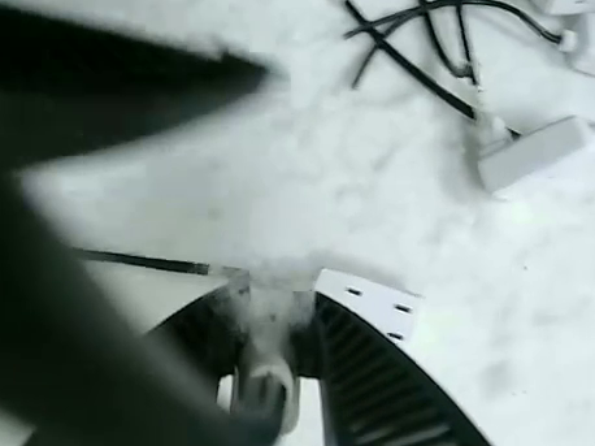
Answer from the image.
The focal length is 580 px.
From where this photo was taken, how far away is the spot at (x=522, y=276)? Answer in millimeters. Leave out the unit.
275
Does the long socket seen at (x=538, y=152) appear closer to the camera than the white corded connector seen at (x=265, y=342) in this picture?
no
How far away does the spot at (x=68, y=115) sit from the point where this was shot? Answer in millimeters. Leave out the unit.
92
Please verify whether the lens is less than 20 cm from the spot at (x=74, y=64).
yes
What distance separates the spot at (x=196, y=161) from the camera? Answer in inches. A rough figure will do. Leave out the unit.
11
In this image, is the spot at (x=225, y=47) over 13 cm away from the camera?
yes
